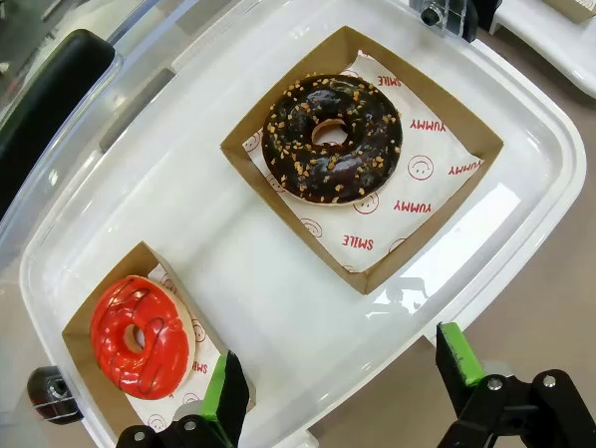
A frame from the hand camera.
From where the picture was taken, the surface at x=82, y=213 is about 30 cm away.
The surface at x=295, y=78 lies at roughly 24 cm from the camera.
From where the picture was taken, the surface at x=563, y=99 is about 22 cm away.
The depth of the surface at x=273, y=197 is 24 cm.
